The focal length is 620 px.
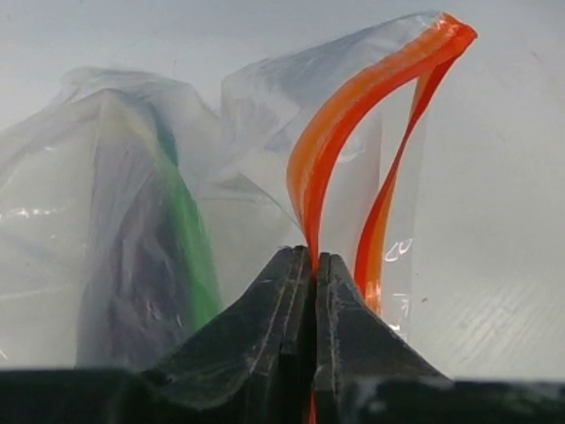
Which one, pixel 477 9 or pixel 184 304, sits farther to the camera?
pixel 477 9

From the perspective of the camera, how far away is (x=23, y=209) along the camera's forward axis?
1.109 ft

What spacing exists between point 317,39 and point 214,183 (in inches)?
5.27

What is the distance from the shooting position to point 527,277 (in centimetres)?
39.6

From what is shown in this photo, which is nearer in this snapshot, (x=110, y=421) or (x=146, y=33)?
(x=110, y=421)

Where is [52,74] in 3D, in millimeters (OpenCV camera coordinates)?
(-134, -80, 371)

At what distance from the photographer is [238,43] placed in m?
0.412

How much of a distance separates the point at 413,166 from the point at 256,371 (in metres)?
0.346

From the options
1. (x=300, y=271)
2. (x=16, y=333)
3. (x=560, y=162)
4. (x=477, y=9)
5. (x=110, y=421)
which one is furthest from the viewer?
(x=477, y=9)

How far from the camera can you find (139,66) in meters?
0.387

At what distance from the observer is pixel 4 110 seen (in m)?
0.355

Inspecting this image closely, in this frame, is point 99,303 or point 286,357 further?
point 99,303

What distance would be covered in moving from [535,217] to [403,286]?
11.9cm

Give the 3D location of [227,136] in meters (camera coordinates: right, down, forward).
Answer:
(-0.033, -0.047, 0.389)

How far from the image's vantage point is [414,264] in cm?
37.9

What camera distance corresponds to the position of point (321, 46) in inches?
16.78

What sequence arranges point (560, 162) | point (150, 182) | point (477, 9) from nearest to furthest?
1. point (150, 182)
2. point (560, 162)
3. point (477, 9)

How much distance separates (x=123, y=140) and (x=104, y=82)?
0.038 meters

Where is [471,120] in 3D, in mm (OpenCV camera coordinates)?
(137, -66, 437)

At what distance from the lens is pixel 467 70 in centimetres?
45.5

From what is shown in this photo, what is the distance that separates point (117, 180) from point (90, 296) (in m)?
0.067

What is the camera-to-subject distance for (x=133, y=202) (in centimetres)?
35.8

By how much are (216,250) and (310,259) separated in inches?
8.90
